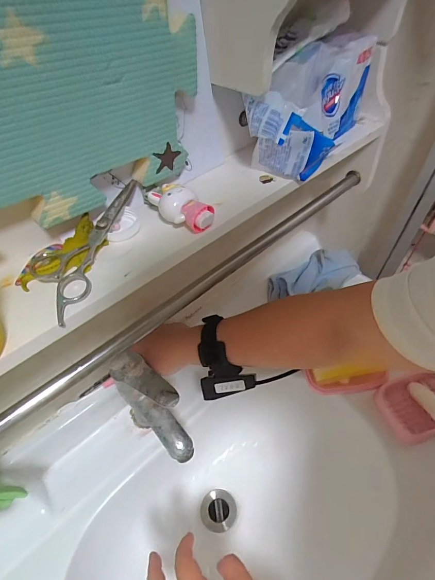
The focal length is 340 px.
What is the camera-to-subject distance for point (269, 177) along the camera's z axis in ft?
1.232

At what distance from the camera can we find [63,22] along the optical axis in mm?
215

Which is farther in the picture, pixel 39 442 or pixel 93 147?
pixel 39 442

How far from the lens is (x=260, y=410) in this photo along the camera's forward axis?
1.969 ft

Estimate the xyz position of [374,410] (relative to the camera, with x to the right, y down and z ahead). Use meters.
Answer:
(0.242, 0.185, 0.516)

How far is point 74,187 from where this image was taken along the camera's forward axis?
28.2cm

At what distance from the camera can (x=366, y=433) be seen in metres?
0.515

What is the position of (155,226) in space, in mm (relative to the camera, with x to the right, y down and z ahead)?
(-61, -62, 331)

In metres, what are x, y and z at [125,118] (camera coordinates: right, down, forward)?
(-0.077, -0.143, 0.281)

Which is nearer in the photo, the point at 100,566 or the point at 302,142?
the point at 302,142

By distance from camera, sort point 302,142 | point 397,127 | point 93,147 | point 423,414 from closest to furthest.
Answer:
point 93,147, point 302,142, point 423,414, point 397,127

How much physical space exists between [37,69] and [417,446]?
0.587 m

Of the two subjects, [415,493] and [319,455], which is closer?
[415,493]

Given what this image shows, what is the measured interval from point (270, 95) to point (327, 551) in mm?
583

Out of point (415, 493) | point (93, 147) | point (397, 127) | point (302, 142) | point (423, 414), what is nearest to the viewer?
point (93, 147)

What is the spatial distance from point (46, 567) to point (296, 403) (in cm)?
41.2

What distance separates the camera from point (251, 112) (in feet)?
1.087

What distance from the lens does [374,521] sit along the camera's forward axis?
0.463 metres

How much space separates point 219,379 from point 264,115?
0.301 m

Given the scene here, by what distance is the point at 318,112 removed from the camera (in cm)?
37.2

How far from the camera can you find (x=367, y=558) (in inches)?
17.43

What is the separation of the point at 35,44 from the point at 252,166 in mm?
237
